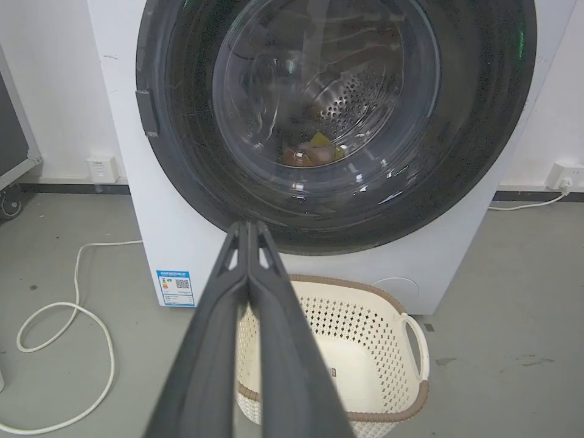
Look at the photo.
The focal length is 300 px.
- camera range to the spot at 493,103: 15.9in
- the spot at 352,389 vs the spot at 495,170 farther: the spot at 352,389
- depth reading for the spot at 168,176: 17.3in
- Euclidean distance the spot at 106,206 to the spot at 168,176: 30.8in
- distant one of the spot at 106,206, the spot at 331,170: the spot at 106,206
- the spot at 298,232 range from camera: 19.8in
